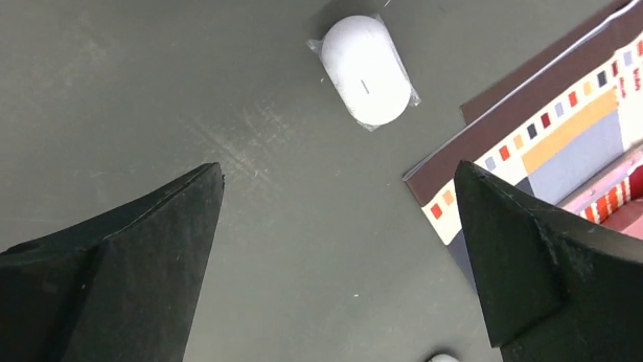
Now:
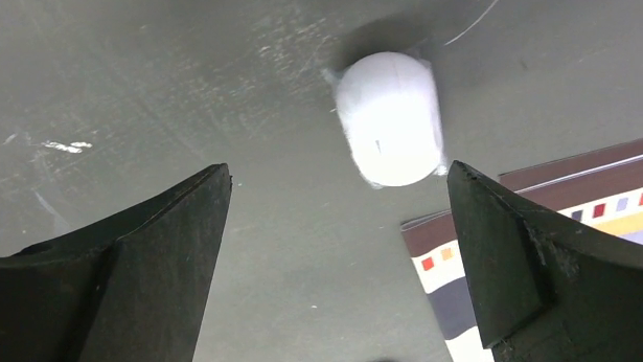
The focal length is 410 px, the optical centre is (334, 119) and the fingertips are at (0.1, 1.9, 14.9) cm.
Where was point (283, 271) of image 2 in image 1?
[321, 260]
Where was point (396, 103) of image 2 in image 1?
[367, 44]
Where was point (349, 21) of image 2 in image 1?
[314, 5]
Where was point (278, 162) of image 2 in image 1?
[293, 139]
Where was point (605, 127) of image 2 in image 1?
[516, 44]
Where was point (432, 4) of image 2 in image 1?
out of view
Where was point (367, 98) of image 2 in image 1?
[347, 50]
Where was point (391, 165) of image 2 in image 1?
[378, 102]
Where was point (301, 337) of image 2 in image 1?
[354, 339]
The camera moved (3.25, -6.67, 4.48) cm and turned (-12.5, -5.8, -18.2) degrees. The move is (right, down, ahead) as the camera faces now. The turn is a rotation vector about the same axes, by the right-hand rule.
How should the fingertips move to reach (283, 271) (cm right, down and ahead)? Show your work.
Match in image 1: (321, 260)
Lens distortion: small
Without the rotation = (321, 260) rotated by (12.5, 5.8, 18.2) degrees = (334, 163)
Parallax in y = 163 - 271 = -108 px
Pixels from centre = 163 - 119 = 44 px
Depth = (focal length × move down - pixels from centre × move ahead) / parallax = (410 × (-6.67) - 44 × 4.48) / (-108) = (-2734.7 - 197.12) / (-108) = -2931.82 / (-108) = 27.1 cm
Right of the camera = (x - centre x) × depth / focal length = (283 - 334) × 27.1 / 410 = -3.4 cm
Down from the camera = (y - centre y) × depth / focal length = (271 - 119) × 27.1 / 410 = 10.0 cm
From the fingertips = (right, down, depth) - fingertips = (-3.4, 10.0, 27.1) - (0.1, 1.9, 14.9) = (-3.5, 8.1, 12.2) cm
Between the fingers? no
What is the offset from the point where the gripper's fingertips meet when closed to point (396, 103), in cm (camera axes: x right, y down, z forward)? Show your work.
Match in image 1: (367, 44)
Lens distortion: small
Without the rotation = (367, 44) rotated by (12.5, 5.8, 18.2) degrees = (451, -32)
Parallax in y = -32 - 103 = -135 px
Pixels from centre = -32 - 119 = -151 px
Depth = (focal length × move down - pixels from centre × move ahead) / parallax = (410 × (-6.67) - (-151) × 4.48) / (-135) = (-2734.7 - (-676.48)) / (-135) = -2058.22 / (-135) = 15.2 cm
Right of the camera = (x - centre x) × depth / focal length = (396 - 334) × 15.2 / 410 = 2.3 cm
Down from the camera = (y - centre y) × depth / focal length = (103 - 119) × 15.2 / 410 = -0.6 cm
From the fingertips = (right, down, depth) - fingertips = (2.3, -0.6, 15.2) - (0.1, 1.9, 14.9) = (2.2, -2.5, 0.3) cm
Between the fingers? no
